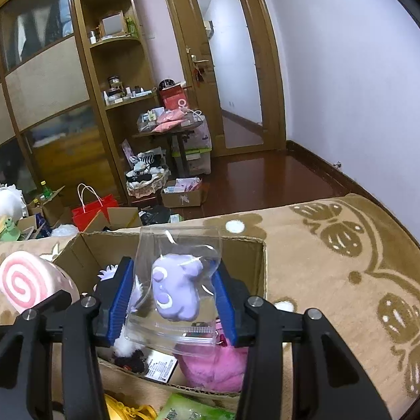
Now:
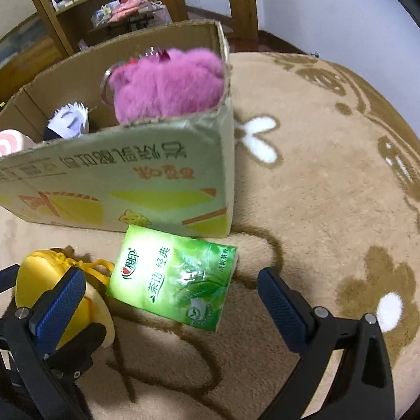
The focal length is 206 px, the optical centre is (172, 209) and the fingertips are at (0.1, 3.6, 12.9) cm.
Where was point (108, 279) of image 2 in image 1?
[151, 419]
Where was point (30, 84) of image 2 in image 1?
[88, 234]
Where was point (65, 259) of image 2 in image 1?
[123, 407]
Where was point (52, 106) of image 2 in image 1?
[105, 259]
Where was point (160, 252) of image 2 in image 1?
[192, 414]
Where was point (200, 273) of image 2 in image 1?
out of view
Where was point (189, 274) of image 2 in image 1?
out of view
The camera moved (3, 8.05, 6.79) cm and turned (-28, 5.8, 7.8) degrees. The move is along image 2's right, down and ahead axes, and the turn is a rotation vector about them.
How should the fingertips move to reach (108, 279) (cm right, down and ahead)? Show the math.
Same point in image 1: (151, 419)
Lens distortion: too large to triangulate
Depth ~ 13.5 cm
Right of the camera ~ -4.5 cm
Down from the camera ~ 4.9 cm
From the fingertips = (right, down, depth) - fingertips = (-4.5, 4.9, 13.5) - (0.1, 3.6, 12.9) = (-4.6, 1.3, 0.6) cm
Between the fingers? maybe
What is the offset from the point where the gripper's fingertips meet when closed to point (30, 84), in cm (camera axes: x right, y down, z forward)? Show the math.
Same point in image 1: (88, 234)
Lens distortion: too large to triangulate
Depth ~ 17.5 cm
Right of the camera ~ -17.6 cm
Down from the camera ~ -15.5 cm
From the fingertips = (right, down, depth) - fingertips = (-17.6, -15.5, 17.5) - (0.1, 3.6, 12.9) = (-17.7, -19.1, 4.6) cm
Between the fingers? no
